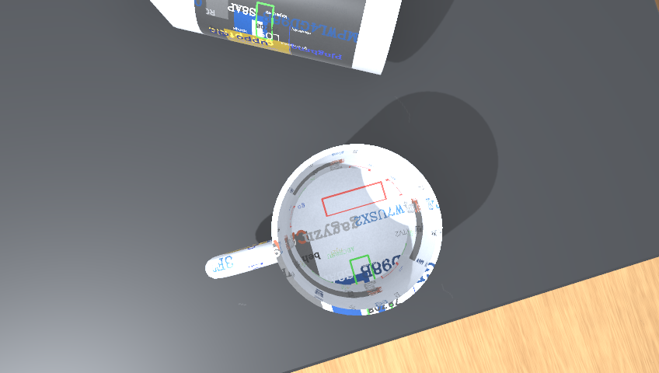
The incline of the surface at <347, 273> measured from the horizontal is 0°.
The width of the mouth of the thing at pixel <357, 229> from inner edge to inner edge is 69 mm.
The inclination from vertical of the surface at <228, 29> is 14°.
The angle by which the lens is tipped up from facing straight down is 3°.
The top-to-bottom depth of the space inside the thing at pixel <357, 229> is 62 mm.
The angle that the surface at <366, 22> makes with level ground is 41°.
